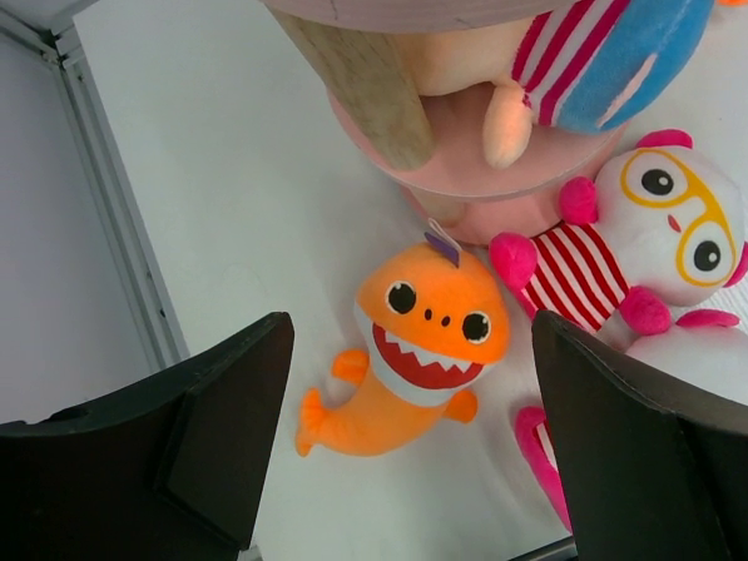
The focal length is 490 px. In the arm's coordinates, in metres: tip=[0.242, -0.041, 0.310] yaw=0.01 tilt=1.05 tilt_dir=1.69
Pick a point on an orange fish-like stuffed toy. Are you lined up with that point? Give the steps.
Orange fish-like stuffed toy: pixel (432, 319)
Where the gripper would land if lowered vertically: (470, 336)
Gap right in the picture ≈ -0.025 m
Gap up in the picture ≈ 0.011 m
Picture right, in the arm's axes = (cos(yaw), sin(yaw)) = (cos(0.01), sin(0.01)) = (1.000, 0.010)
Picture up, in the arm's axes = (-sin(yaw), cos(yaw)) = (-0.010, 1.000)
Move = gap right × picture right + gap up × picture up = -0.025 × (1.000, 0.010) + 0.011 × (-0.010, 1.000) = (-0.025, 0.011) m
Goal = tip + move = (0.242, -0.041) + (-0.025, 0.011) = (0.217, -0.030) m
Distance to move = √((-0.025)² + 0.011²) = 0.027 m
Lined up (within 0.02 m)? 0.027 ≥ 0.02, so no
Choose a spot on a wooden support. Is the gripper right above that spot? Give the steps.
Wooden support: pixel (360, 66)
Where the gripper would land if lowered vertically: (470, 336)
Gap right in the picture ≈ -0.014 m
Gap up in the picture ≈ 0.082 m
Picture right, in the arm's axes = (cos(yaw), sin(yaw)) = (cos(0.01), sin(0.01)) = (1.000, 0.010)
Picture up, in the arm's axes = (-sin(yaw), cos(yaw)) = (-0.010, 1.000)
Move = gap right × picture right + gap up × picture up = -0.014 × (1.000, 0.010) + 0.082 × (-0.010, 1.000) = (-0.015, 0.082) m
Goal = tip + move = (0.242, -0.041) + (-0.015, 0.082) = (0.227, 0.041) m
Distance to move = √((-0.015)² + 0.082²) = 0.083 m
Lined up (within 0.02 m)? 0.083 ≥ 0.02, so no
